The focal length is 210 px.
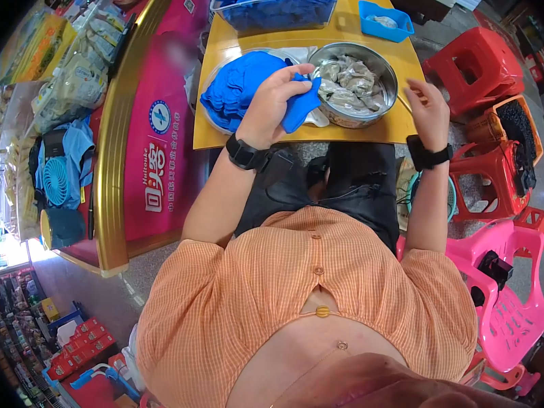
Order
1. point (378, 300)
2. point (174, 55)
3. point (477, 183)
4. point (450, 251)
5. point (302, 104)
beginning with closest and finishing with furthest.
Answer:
point (378, 300) → point (302, 104) → point (174, 55) → point (450, 251) → point (477, 183)

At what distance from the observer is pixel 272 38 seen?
0.417 metres

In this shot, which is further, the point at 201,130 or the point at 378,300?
the point at 201,130

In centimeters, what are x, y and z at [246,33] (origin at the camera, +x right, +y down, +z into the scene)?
(-7.2, -45.9, 41.8)

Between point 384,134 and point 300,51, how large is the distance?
287 mm

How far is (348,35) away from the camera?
1.281 ft

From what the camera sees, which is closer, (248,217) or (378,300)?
(378,300)

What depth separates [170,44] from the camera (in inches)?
15.67

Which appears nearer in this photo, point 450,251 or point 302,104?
point 302,104

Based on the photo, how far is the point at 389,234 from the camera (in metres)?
0.414

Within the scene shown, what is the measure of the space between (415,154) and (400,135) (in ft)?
0.313

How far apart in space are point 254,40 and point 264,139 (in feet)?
1.236

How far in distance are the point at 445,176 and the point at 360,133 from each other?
0.676 feet

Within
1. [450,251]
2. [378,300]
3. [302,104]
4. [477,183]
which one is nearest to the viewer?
[378,300]

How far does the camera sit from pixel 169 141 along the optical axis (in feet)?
1.602

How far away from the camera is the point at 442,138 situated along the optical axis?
246 millimetres

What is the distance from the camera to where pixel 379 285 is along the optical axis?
21.4 centimetres

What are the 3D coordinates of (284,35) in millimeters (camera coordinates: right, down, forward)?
(28, -439, 411)

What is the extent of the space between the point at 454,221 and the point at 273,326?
1.096m

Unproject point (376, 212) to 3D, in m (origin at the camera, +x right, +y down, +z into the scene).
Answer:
(0.229, 0.017, 0.419)

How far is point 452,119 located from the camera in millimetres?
729

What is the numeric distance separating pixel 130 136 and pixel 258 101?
29.0cm

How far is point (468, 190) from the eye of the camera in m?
0.739
